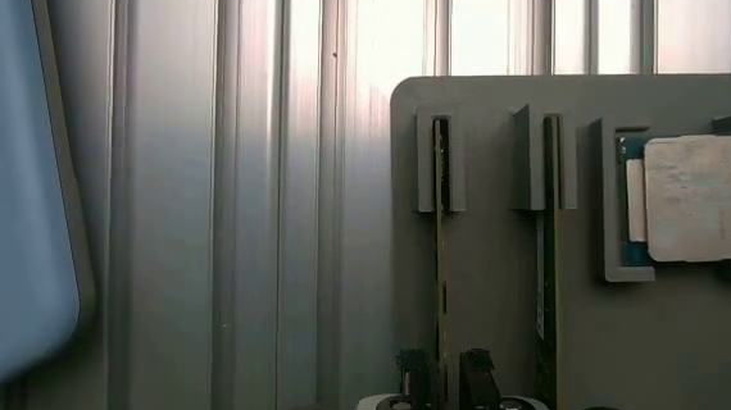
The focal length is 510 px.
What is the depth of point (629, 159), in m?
0.174
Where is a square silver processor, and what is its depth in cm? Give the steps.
Position in the image: (705, 200)
Opposite edges: (703, 135), (706, 260)
Apparent size = √((706 - 703)² + (260 - 135)²) = 125 px
Physical size ≈ 4.3 cm
Depth = focal length · physical size / apparent size = 510 · 4.3 / 125 = 17.5 cm
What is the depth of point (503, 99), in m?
0.186
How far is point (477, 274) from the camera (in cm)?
18.4
